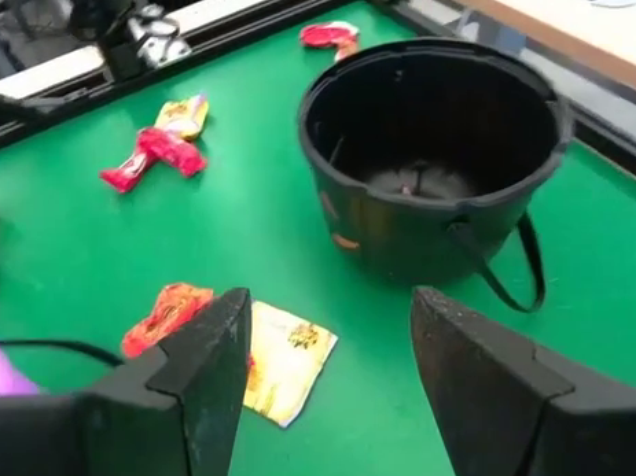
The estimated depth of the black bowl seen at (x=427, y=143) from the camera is 0.418 m.
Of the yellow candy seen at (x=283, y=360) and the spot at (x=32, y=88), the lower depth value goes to the yellow candy seen at (x=283, y=360).
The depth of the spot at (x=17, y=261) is 0.436 m.
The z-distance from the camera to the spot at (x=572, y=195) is 0.418 m.
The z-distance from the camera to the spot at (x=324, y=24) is 0.615 m.
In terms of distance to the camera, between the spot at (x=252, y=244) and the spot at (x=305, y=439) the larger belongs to the spot at (x=252, y=244).
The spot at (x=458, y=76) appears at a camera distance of 0.363 m.
